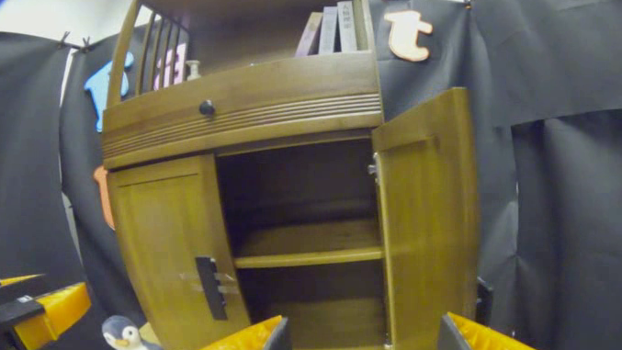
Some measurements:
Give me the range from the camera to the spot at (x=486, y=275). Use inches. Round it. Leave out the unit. 38
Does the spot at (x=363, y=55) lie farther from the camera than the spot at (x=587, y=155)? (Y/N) N
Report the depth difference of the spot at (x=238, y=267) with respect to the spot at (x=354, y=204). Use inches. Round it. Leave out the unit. -12
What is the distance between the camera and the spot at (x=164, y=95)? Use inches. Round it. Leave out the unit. 18
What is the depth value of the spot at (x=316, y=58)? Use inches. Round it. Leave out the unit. 17
